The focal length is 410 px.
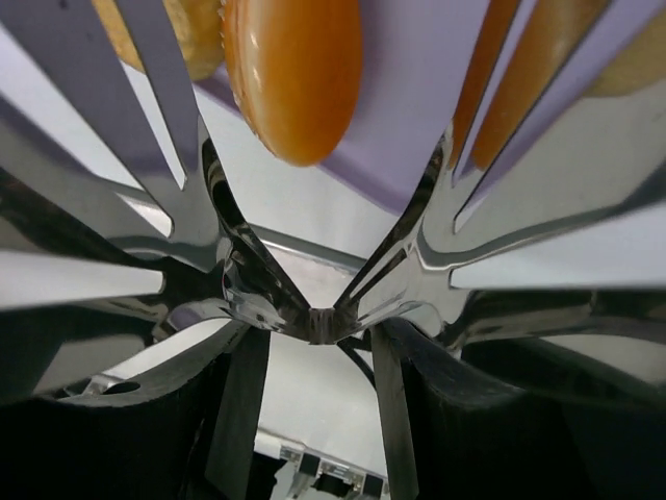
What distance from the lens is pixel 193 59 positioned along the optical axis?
157 millimetres

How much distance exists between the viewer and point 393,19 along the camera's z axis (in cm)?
15.8

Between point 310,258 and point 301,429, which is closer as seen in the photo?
point 310,258

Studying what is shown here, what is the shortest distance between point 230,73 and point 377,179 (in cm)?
9.7

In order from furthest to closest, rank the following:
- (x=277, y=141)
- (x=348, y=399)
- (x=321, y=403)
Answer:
1. (x=321, y=403)
2. (x=348, y=399)
3. (x=277, y=141)

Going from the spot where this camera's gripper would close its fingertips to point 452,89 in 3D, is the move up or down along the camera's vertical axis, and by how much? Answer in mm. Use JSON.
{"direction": "up", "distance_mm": 88}

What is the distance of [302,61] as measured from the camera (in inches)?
5.33

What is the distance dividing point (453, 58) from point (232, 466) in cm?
16.0

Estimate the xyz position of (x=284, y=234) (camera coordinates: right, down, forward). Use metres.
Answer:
(-0.034, -0.012, 0.281)

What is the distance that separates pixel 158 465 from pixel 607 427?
55 mm

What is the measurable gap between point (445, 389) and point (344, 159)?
161 millimetres

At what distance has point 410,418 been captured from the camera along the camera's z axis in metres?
0.064

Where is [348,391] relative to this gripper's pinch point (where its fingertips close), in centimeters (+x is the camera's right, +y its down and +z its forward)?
(2.0, 13.6, 31.3)

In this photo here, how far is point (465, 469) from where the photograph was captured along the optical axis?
48mm

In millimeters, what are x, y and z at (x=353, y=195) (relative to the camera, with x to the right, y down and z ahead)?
(10, -33, 236)

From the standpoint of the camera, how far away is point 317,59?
0.455 ft

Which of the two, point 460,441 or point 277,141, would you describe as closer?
point 460,441

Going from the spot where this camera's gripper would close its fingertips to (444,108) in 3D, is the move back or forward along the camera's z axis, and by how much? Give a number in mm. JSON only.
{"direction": "forward", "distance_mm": 31}

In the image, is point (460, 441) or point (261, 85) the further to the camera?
point (261, 85)

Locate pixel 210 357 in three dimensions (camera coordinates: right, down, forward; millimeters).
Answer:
(-28, 23, 92)

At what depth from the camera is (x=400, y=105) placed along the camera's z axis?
18.5cm

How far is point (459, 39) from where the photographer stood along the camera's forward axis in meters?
0.156

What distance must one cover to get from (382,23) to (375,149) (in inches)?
2.35

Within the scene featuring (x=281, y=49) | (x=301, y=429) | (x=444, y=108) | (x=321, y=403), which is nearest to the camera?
(x=281, y=49)

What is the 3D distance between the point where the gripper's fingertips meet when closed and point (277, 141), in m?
0.063

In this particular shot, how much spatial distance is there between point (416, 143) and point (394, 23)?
0.056 metres

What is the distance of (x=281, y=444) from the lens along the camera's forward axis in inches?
27.20
